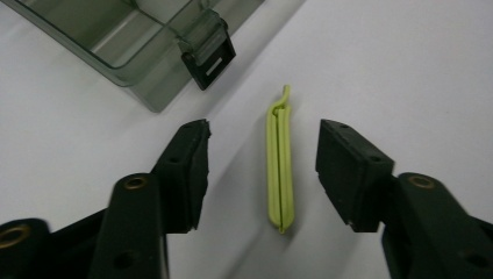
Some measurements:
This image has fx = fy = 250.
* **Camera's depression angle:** 70°
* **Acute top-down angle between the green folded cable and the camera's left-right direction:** 88°
